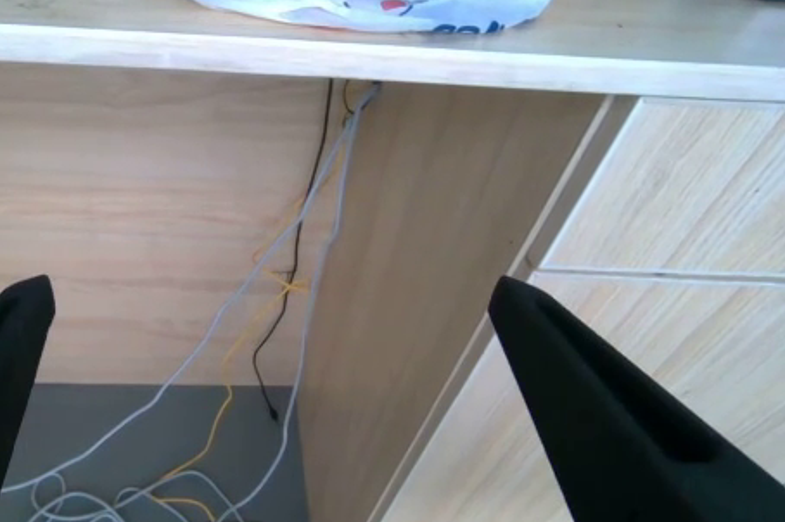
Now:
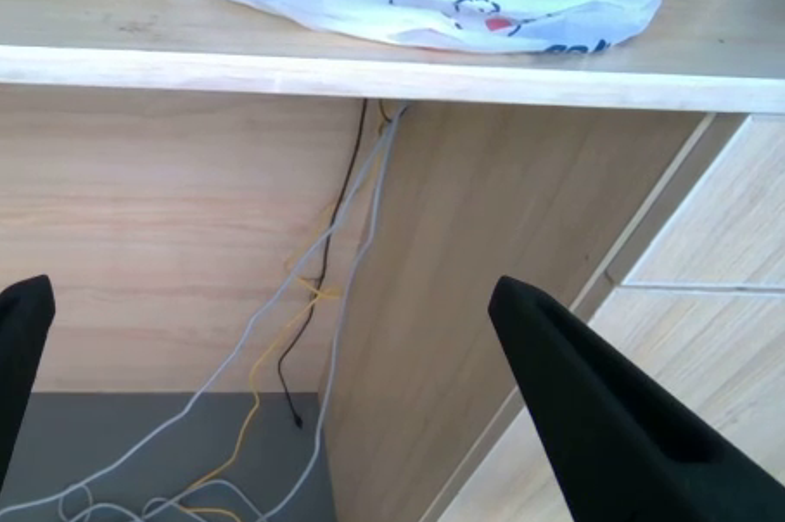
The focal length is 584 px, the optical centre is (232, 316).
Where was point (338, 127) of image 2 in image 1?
[303, 118]
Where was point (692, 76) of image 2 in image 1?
[579, 58]
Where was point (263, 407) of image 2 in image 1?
[237, 399]
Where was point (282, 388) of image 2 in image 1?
[257, 381]
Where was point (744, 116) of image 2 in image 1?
[635, 99]
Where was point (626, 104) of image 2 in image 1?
[516, 84]
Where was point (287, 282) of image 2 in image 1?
[255, 273]
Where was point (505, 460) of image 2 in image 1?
[448, 447]
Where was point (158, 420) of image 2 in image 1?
[129, 411]
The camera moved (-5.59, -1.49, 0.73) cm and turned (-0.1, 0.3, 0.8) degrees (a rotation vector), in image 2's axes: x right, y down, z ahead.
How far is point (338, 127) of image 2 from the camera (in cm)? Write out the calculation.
Same point in image 1: (303, 118)
Lens distortion: small
Corrected for the turn = (303, 118) rotated by (0.1, -0.3, -0.8) degrees = (297, 116)
Shift in x = 297 - 338 = -41 px
Pixels from centre = 297 - 232 = 65 px
Depth = (focal length · move right - pixels from centre · move ahead) / shift = (584 · (-5.59) - 65 · 0.73) / (-41) = (-3264.56 - 47.45) / (-41) = -3312.01 / (-41) = 80.8 cm
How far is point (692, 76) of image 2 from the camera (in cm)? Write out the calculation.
Same point in image 1: (579, 58)
Lens distortion: small
Corrected for the turn = (579, 58) rotated by (0.1, -0.3, -0.8) degrees = (572, 53)
Shift in x = 572 - 692 = -120 px
Pixels from centre = 572 - 232 = 340 px
Depth = (focal length · move right - pixels from centre · move ahead) / shift = (584 · (-5.59) - 340 · 0.73) / (-120) = (-3264.56 - 248.2) / (-120) = -3512.76 / (-120) = 29.3 cm
